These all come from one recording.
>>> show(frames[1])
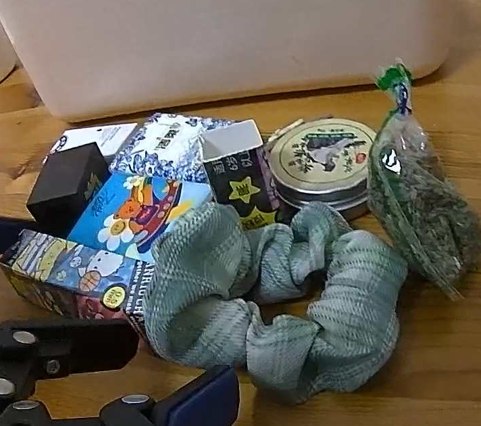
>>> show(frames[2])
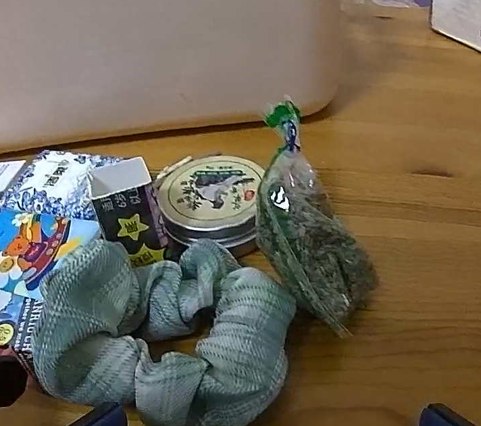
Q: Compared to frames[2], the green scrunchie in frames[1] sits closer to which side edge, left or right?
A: right
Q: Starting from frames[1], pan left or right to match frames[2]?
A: right
